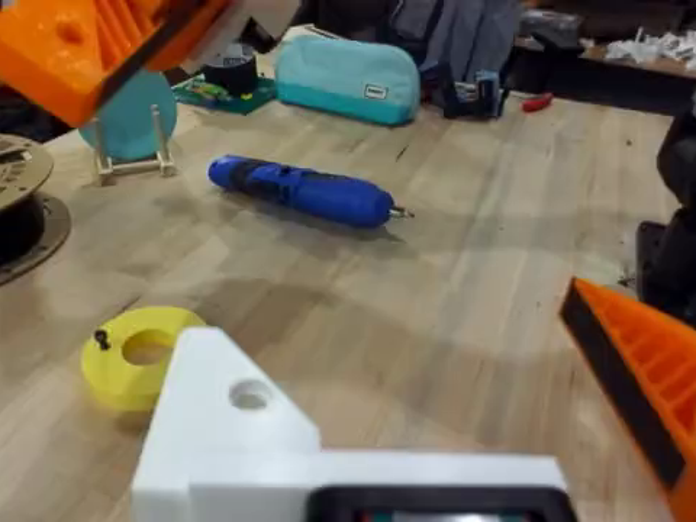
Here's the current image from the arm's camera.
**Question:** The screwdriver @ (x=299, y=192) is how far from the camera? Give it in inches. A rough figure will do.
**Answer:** 21 in

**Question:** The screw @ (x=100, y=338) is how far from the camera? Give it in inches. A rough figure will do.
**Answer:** 14 in

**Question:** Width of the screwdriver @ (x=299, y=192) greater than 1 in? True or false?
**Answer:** True

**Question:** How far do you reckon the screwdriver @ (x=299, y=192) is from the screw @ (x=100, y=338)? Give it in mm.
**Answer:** 246 mm

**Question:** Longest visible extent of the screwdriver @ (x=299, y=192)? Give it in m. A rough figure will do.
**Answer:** 0.21 m

